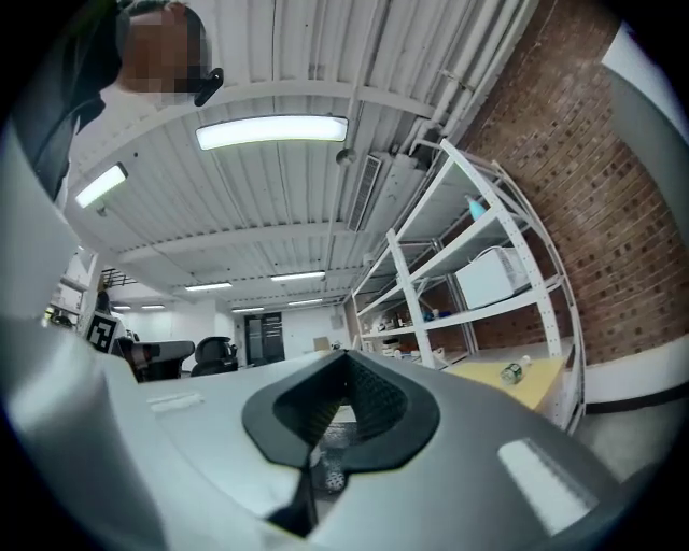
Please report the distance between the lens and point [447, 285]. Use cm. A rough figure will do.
166 cm.
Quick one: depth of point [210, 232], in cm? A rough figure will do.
216 cm.
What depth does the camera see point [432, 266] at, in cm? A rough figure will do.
108 cm.
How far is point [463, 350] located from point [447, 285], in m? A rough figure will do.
0.75 m.
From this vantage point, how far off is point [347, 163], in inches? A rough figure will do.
52 in.
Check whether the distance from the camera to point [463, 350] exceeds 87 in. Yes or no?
No.
